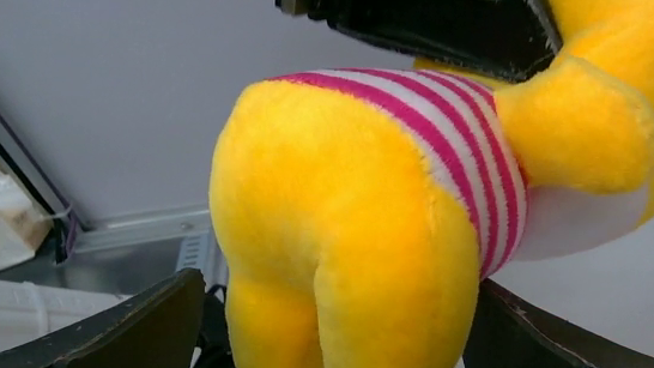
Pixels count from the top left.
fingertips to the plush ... 6.2 centimetres
